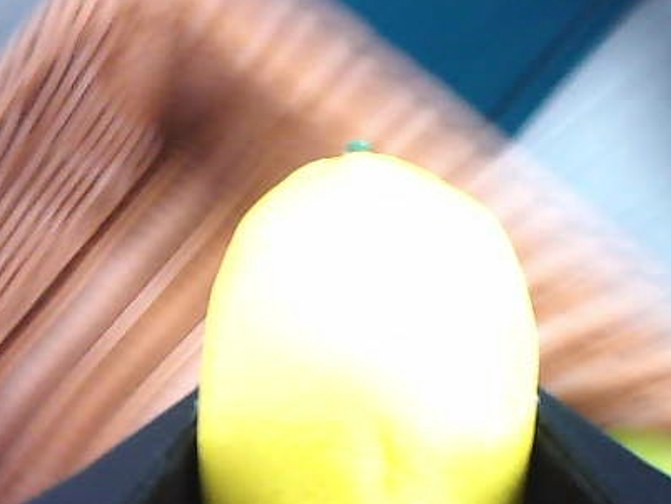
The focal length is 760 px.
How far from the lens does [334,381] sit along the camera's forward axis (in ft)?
0.32

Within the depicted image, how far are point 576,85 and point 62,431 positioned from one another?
0.732 feet

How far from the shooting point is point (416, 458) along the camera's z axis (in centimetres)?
9.6

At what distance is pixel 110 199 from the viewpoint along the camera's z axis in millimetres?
265

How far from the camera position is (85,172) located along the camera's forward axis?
25.3cm

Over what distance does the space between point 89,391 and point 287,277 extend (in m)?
0.18

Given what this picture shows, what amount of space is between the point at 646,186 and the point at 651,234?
1.9cm

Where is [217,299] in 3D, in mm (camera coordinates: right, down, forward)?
(-17, 7, 112)

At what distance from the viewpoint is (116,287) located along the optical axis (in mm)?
265

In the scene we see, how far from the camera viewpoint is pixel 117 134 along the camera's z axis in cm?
25.4

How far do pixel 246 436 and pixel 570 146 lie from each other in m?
0.22

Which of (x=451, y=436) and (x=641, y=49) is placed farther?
(x=641, y=49)

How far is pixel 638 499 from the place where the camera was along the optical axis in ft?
0.31

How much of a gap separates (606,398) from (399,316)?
0.16 m

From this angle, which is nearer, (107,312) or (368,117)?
(368,117)

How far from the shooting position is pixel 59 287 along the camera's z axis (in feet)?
0.87

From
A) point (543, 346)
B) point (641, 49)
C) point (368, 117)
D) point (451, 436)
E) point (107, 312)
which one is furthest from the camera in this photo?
point (641, 49)

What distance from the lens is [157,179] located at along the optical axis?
0.880 ft

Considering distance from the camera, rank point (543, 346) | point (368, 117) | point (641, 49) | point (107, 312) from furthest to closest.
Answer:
point (641, 49)
point (107, 312)
point (543, 346)
point (368, 117)

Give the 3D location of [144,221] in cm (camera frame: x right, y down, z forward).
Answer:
(-6.6, -1.1, 26.7)

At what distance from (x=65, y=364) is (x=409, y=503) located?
0.19m

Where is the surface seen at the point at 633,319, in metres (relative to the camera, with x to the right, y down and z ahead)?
(0.087, 0.020, 0.219)
